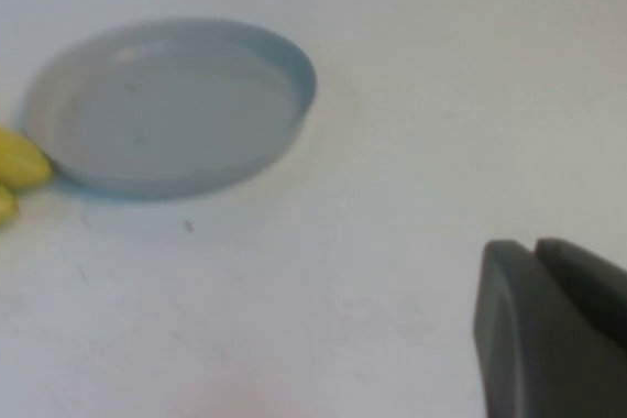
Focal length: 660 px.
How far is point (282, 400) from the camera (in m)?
0.292
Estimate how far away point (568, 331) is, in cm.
8.4
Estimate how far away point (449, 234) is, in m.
0.363
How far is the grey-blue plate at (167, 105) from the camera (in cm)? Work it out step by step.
Physical size ≈ 19.2 cm
Opposite edges: (21, 122), (313, 95)
Size in pixels = √((313 - 21)² + (122 - 95)²) = 293 px
Distance = focal length · physical size / size in pixels = 660 · 19.2 / 293 = 43.2 cm
